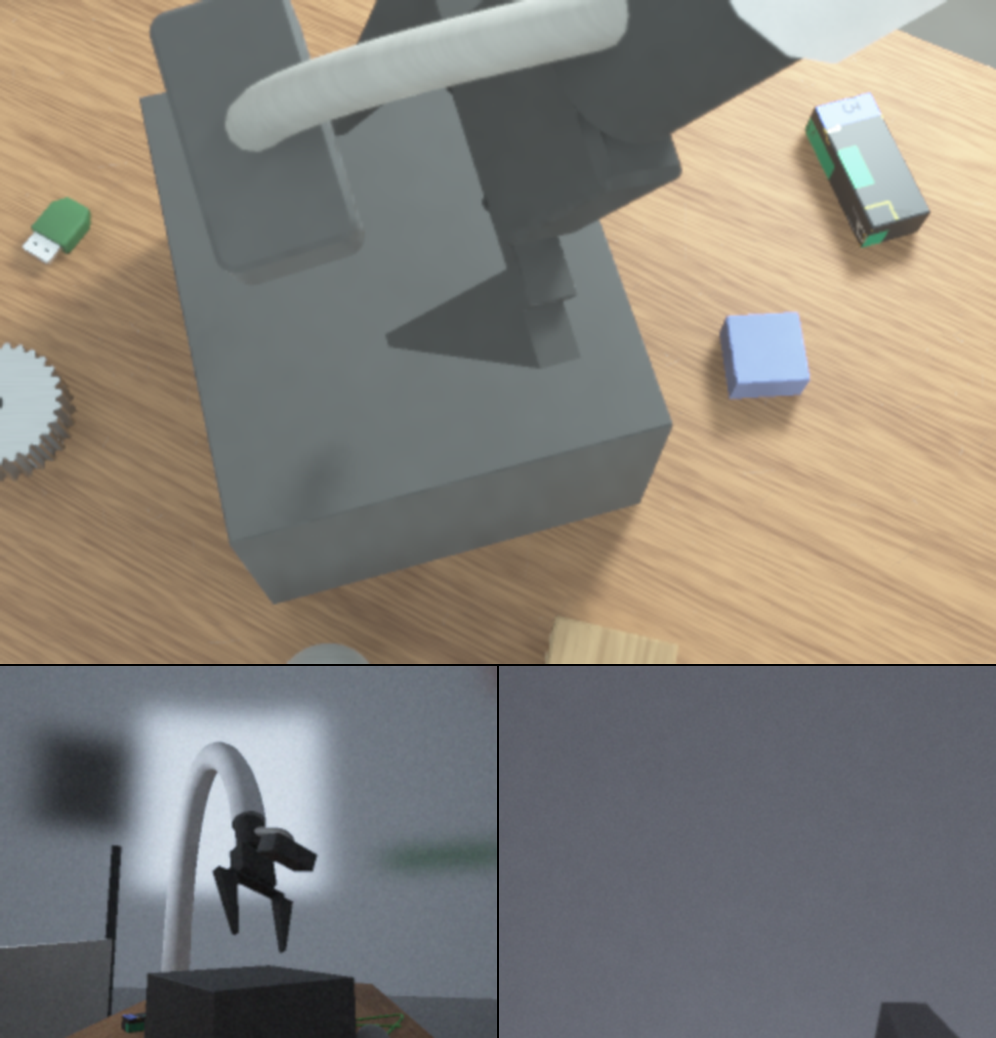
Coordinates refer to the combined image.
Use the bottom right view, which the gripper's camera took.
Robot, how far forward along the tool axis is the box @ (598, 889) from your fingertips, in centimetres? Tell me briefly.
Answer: 3.8 cm in the pointing direction.
